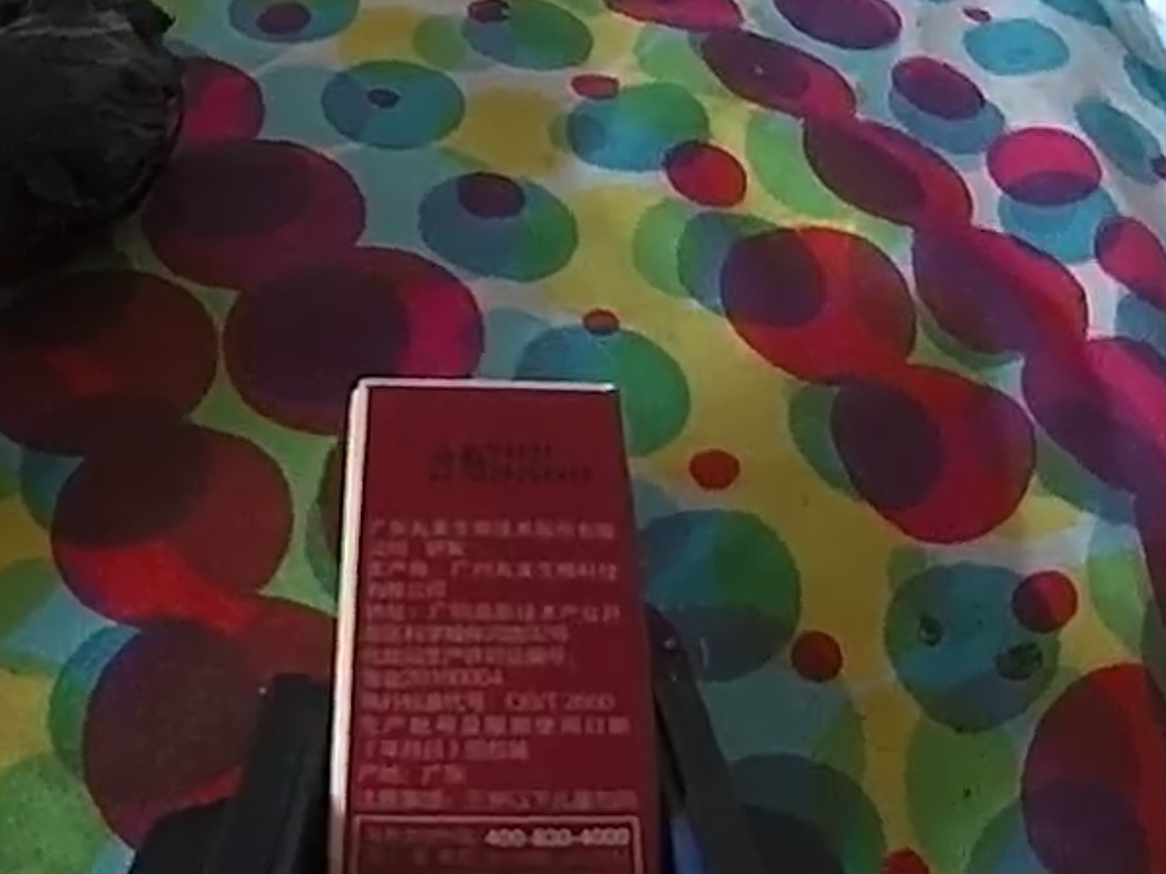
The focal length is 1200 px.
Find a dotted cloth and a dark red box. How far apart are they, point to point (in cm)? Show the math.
Dotted cloth: pixel (1141, 449), depth: about 16.3 cm
Dark red box: pixel (492, 644), depth: about 10.2 cm
Gap in the image plane: about 10.1 cm
Depth gap = 16.3 - 10.2 = 6.1 cm
Distance = sqrt(gap in the image plane^2 + depth gap^2) = sqrt(10.1^2 + 6.1^2) = 11.8 cm
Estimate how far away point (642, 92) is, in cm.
20.8
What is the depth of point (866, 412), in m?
0.17
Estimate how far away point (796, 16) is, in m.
0.23
